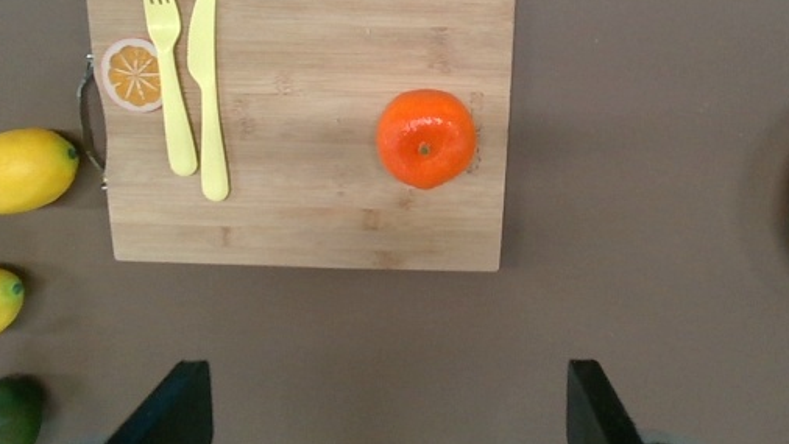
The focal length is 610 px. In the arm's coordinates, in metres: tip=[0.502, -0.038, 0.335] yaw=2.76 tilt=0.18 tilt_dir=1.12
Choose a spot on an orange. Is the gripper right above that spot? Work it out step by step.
Orange: pixel (426, 131)
Where the gripper would land: (418, 130)
Offset right in the image: about 0.006 m
Offset up in the image: about -0.001 m
Image right, in the arm's axes = (cos(yaw), sin(yaw)) = (cos(2.76), sin(2.76)) = (-0.928, 0.372)
Image up, in the arm's axes = (-sin(yaw), cos(yaw)) = (-0.372, -0.928)
Move = offset right * image right + offset up * image up = 0.006 * (-0.928, 0.372) + (-0.001) * (-0.372, -0.928) = (-0.005, 0.003) m
Target = tip + move = (0.502, -0.038) + (-0.005, 0.003) = (0.497, -0.035) m
Distance to move = sqrt((-0.005)^2 + 0.003^2) = 0.006 m
Lined up (within 0.02 m)? 0.006 < 0.02, so yes
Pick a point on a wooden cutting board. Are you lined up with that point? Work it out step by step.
Wooden cutting board: pixel (315, 52)
Where the gripper would land: (418, 130)
Offset right in the image: about -0.080 m
Offset up in the image: about 0.050 m
Image right, in the arm's axes = (cos(yaw), sin(yaw)) = (cos(2.76), sin(2.76)) = (-0.928, 0.372)
Image up, in the arm's axes = (-sin(yaw), cos(yaw)) = (-0.372, -0.928)
Move = offset right * image right + offset up * image up = -0.080 * (-0.928, 0.372) + 0.050 * (-0.372, -0.928) = (0.056, -0.076) m
Target = tip + move = (0.502, -0.038) + (0.056, -0.076) = (0.558, -0.114) m
Distance to move = sqrt(0.056^2 + (-0.076)^2) = 0.094 m
Lined up (within 0.02 m)? 0.094 >= 0.02, so no
